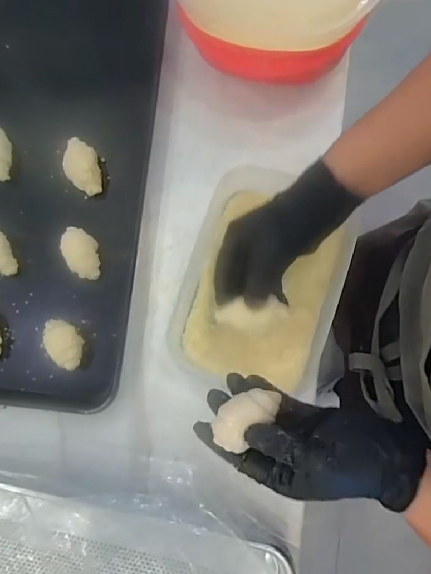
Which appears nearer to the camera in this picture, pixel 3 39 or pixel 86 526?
pixel 86 526

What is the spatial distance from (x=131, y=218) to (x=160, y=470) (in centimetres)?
28.7

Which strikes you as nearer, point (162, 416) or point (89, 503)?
point (89, 503)

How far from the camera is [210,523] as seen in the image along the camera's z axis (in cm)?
40.7

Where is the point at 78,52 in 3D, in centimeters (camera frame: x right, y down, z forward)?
(-17.4, -29.9, 55.6)

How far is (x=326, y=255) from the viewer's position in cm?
48.0

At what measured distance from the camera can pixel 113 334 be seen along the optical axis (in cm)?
50.4

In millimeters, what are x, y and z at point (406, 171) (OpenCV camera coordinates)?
(162, -98, 369)

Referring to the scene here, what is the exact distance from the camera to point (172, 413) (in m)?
0.487

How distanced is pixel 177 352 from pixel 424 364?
24.1 cm

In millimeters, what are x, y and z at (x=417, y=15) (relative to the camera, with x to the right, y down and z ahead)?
(637, -854, 1375)

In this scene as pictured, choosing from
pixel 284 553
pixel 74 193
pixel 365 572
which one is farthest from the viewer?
pixel 365 572

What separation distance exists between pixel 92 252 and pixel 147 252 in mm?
62

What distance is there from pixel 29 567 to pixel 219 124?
1.738 ft

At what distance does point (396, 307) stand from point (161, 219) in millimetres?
278

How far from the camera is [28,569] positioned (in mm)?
449

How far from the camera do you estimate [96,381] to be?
19.22 inches

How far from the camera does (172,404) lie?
1.605 ft

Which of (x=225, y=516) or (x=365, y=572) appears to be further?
(x=365, y=572)

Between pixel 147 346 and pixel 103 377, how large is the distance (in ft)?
0.194

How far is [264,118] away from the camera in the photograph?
532 mm

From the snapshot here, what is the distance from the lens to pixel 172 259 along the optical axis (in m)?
0.510

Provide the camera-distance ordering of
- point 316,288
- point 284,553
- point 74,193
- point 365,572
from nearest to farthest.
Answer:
point 284,553, point 316,288, point 74,193, point 365,572
